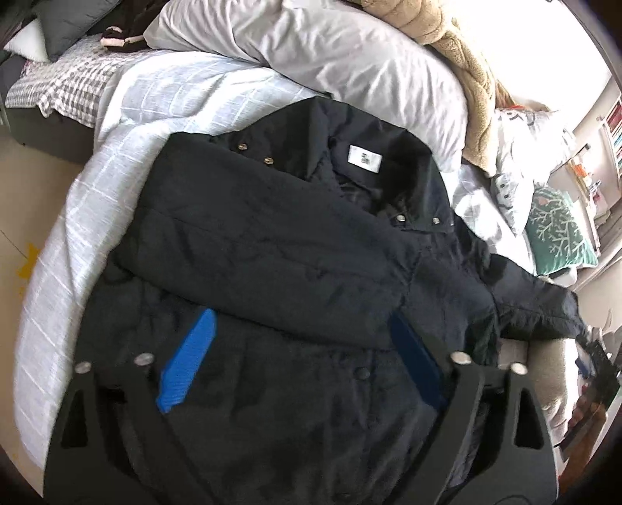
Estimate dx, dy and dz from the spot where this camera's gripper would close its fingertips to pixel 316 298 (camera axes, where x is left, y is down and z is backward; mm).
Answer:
(-13, 15, -109)

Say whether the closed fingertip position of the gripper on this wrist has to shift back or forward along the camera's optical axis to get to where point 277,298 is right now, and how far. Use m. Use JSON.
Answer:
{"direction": "forward", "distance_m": 0.097}

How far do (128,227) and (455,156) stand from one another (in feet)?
1.950

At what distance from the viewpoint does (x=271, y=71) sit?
39.0cm

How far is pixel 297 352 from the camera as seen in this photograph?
8.76 inches

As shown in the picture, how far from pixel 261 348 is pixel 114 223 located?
226 millimetres

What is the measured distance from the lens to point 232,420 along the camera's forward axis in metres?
0.172

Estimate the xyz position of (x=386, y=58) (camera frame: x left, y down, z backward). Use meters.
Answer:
(-0.159, -0.366, -0.330)

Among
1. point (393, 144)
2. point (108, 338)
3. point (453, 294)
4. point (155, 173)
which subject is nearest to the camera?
point (108, 338)

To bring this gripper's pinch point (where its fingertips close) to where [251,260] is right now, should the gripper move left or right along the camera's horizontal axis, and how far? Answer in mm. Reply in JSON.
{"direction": "left", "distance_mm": 51}

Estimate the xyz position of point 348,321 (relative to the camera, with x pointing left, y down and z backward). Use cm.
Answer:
(-4.7, 7.5, -23.9)

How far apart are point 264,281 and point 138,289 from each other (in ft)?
0.426

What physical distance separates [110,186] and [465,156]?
0.682m

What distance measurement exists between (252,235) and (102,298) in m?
0.178

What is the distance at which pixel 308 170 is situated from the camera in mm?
318

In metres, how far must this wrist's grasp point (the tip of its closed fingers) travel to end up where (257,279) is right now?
0.108

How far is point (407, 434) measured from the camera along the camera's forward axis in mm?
204

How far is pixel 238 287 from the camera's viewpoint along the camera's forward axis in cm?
21.9

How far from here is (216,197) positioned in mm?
251

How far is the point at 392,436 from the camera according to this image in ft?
0.655

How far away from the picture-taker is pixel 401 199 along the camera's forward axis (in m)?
0.362

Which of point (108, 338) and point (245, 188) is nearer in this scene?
point (108, 338)

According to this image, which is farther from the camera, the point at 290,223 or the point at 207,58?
the point at 207,58

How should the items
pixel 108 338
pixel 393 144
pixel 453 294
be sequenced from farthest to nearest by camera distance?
pixel 393 144 → pixel 453 294 → pixel 108 338

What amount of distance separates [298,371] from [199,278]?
0.131m

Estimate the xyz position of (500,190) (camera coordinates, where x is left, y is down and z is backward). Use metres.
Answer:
(-0.554, -0.166, -0.490)

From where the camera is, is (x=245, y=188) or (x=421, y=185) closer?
(x=245, y=188)
